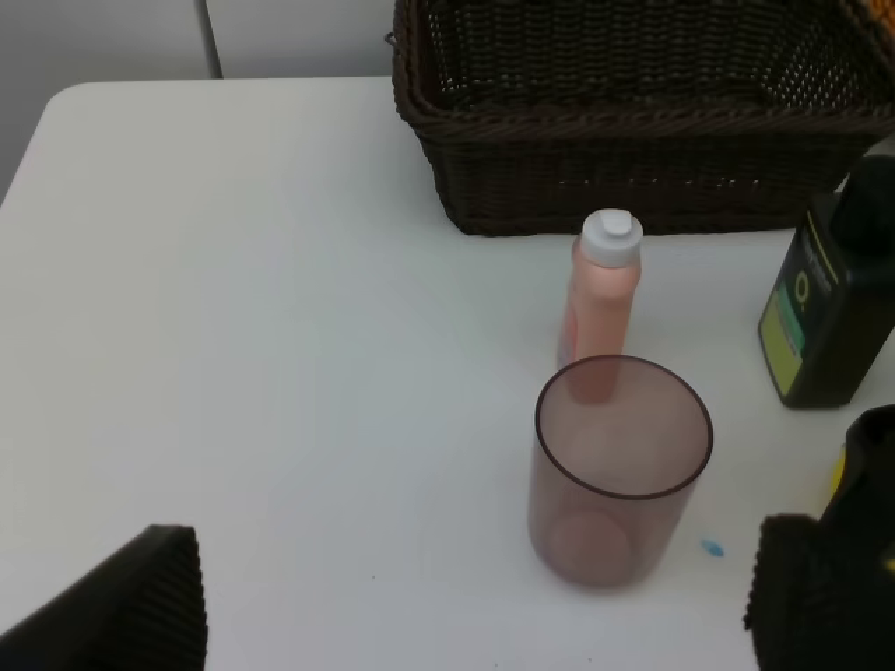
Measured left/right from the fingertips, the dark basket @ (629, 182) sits 107 millimeters to the right.
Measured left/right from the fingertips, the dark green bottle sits 175 millimeters to the right.
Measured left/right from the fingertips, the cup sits 73 millimeters to the right.
